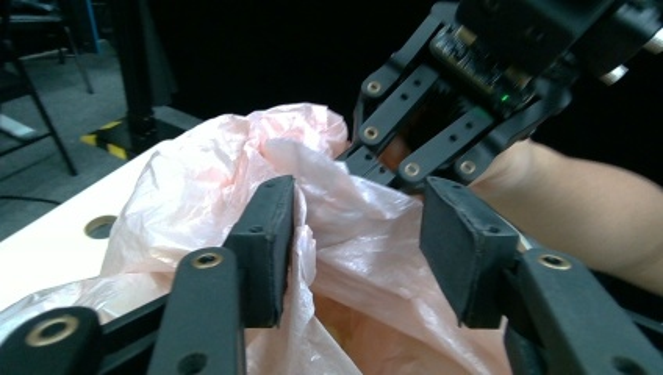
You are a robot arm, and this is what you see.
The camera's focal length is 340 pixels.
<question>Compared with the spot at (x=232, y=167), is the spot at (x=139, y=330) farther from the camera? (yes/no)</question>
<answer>no</answer>
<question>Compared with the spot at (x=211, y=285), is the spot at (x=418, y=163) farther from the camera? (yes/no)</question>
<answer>yes</answer>
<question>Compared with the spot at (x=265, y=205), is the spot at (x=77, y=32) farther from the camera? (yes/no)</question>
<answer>yes</answer>
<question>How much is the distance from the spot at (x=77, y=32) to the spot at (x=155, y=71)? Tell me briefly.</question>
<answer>About 89.4 centimetres.</answer>
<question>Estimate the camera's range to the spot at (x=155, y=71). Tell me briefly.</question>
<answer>151.9 centimetres, roughly.</answer>
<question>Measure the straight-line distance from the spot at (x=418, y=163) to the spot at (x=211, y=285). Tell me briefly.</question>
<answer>Approximately 8.8 centimetres.</answer>
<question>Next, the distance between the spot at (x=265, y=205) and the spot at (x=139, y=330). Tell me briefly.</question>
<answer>Straight line: 3.7 centimetres.</answer>
